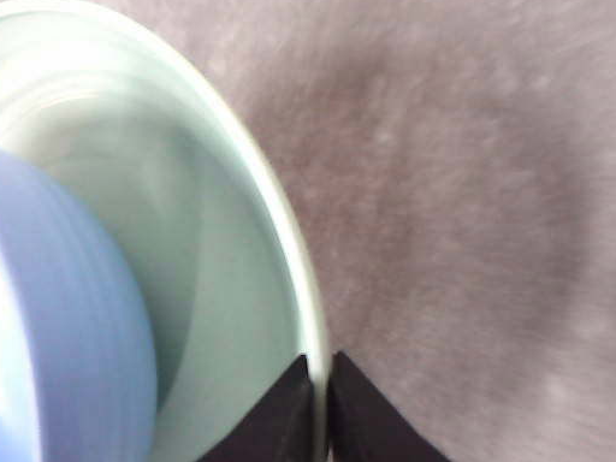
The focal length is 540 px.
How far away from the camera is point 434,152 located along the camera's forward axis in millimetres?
235

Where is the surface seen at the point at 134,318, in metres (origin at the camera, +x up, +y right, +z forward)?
(-0.022, -0.043, 0.137)

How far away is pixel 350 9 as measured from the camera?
0.925 feet

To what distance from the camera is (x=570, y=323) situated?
0.189 m

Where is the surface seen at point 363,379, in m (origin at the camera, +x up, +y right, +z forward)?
(-0.029, 0.011, 0.106)

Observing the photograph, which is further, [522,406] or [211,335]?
[522,406]

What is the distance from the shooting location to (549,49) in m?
0.220

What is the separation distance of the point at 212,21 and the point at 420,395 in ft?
0.831

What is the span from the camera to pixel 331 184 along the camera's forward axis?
0.258 meters

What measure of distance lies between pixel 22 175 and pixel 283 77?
0.636 ft

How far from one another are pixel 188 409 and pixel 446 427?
0.099 m

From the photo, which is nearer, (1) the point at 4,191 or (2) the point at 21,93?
(1) the point at 4,191

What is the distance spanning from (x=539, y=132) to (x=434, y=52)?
6.5 centimetres

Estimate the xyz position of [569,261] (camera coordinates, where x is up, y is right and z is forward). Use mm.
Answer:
(-11, 95, 195)

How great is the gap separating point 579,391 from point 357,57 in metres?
0.180

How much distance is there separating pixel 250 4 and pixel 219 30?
0.025 meters

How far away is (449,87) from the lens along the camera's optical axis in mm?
240

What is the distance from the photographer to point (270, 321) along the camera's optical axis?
149 mm

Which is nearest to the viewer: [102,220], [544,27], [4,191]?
[4,191]

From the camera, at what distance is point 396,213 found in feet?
0.776

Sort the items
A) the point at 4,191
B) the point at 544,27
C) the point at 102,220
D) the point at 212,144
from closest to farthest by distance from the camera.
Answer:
the point at 4,191 → the point at 212,144 → the point at 102,220 → the point at 544,27

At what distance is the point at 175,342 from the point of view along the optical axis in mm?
162

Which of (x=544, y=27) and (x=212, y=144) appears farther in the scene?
(x=544, y=27)
